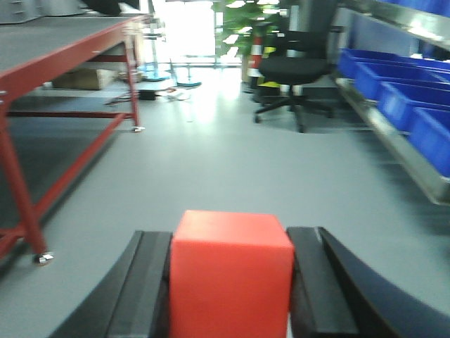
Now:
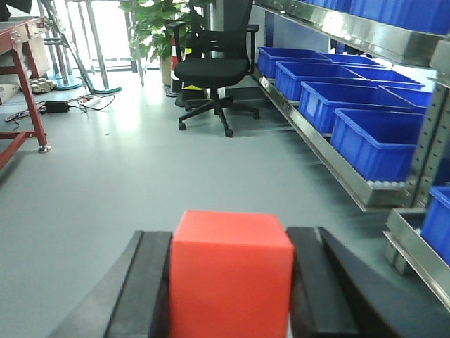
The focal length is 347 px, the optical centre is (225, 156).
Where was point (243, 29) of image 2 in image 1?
[325, 30]
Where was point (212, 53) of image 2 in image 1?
[293, 52]
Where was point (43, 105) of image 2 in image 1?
[136, 93]
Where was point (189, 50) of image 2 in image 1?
[273, 49]
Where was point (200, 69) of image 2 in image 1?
[281, 67]
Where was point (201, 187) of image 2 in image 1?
[270, 175]
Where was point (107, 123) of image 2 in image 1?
[189, 112]
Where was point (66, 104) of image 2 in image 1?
[153, 93]
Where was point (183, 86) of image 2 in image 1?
[261, 83]
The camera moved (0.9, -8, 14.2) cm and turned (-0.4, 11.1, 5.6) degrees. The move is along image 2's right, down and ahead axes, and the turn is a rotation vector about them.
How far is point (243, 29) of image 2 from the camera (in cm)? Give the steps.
Match in image 1: (325, 30)
Lens distortion: small
With the camera's turn undone = (325, 30) rotated by (0.4, -11.1, -5.6) degrees = (243, 26)
Disparity in y = 26 - 29 = -3 px, too small to triangulate
Depth by eye ≈ 252.9 cm
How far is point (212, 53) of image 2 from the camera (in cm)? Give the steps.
Match in image 1: (293, 52)
Lens distortion: small
With the camera's turn undone = (293, 52) rotated by (0.4, -11.1, -5.6) degrees = (215, 48)
Disparity in y = 48 - 53 = -5 px, too small to triangulate
Depth by eye ≈ 272.6 cm
